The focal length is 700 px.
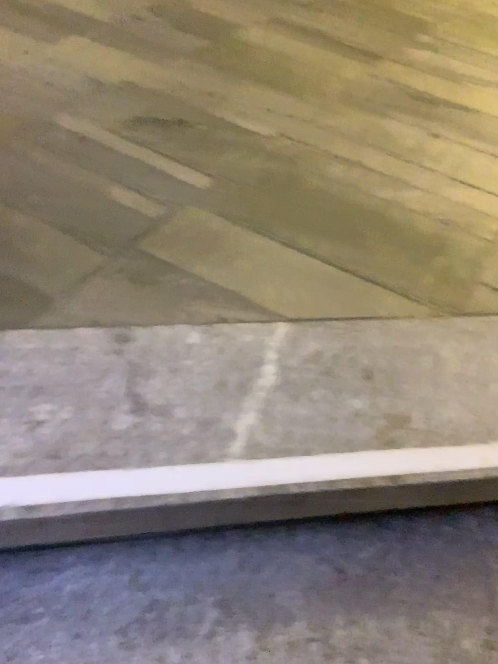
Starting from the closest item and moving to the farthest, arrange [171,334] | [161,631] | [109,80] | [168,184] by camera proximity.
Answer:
[161,631] → [171,334] → [168,184] → [109,80]

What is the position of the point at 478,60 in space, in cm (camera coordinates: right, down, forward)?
(81, -96, 244)

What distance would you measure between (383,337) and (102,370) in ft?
1.66

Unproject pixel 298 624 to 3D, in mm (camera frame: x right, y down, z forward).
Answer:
(72, 426, 1013)

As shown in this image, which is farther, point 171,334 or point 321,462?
point 171,334

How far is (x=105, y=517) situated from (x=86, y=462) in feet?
0.27

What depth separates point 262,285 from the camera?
1332 mm

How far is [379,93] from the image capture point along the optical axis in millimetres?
2099

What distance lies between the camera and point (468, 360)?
49.3 inches

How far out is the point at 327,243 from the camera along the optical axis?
4.81 feet

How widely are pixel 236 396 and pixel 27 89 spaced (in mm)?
1141

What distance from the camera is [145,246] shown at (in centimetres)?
138

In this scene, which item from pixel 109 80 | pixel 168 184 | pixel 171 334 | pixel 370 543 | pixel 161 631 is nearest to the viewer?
pixel 161 631

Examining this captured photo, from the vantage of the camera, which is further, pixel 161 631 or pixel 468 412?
pixel 468 412

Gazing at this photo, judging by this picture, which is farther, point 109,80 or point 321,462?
point 109,80

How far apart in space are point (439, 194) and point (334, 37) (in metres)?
1.01

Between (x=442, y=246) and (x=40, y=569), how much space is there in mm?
1021

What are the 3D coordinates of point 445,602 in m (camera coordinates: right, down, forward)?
(0.30, 0.41, 1.07)

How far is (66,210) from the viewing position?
4.72 ft

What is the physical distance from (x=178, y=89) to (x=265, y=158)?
40 cm

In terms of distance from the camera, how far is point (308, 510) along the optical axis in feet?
3.51

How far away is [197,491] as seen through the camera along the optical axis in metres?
0.98

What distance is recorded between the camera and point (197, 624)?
1.00 m
